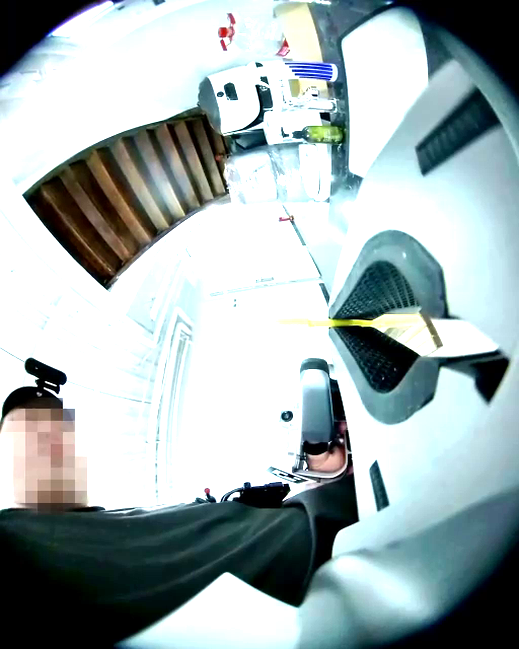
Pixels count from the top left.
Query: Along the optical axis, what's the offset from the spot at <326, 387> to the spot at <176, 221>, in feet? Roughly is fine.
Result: 5ft
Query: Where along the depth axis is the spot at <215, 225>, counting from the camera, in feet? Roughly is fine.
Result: 13ft
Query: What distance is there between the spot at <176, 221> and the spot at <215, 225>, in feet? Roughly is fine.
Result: 10ft
